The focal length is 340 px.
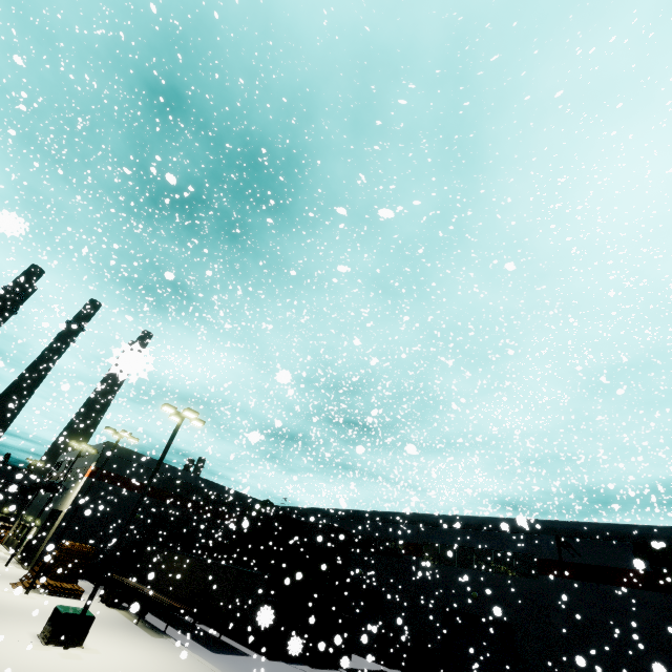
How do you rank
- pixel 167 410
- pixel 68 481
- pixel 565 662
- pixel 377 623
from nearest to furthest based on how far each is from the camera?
1. pixel 167 410
2. pixel 565 662
3. pixel 377 623
4. pixel 68 481

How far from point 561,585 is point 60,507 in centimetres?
4299

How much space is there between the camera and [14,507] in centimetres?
731

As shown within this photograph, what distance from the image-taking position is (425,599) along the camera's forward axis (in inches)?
1064

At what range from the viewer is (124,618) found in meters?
19.9

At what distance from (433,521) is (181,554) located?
21031 millimetres

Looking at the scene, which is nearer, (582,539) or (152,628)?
(152,628)

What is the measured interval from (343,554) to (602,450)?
2062 cm

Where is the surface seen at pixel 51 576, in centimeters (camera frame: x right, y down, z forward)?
(-1913, 1623, 2262)

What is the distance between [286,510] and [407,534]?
60.0ft

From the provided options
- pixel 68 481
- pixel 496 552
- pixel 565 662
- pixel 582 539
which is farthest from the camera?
pixel 68 481

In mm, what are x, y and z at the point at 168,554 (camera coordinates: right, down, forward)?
(-13660, 17857, 27406)

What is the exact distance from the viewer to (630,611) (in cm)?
1959

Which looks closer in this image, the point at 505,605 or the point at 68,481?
the point at 505,605

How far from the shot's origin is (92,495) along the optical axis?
105 feet

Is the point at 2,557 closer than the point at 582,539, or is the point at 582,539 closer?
the point at 582,539

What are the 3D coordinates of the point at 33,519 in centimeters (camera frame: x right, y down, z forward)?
(-3432, 2076, 3806)

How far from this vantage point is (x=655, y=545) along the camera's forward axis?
811 centimetres

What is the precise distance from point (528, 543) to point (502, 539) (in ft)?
6.07

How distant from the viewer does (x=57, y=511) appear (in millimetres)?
34219

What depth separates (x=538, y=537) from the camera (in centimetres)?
2441

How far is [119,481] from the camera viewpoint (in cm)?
3362

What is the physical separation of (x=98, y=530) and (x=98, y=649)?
873 inches
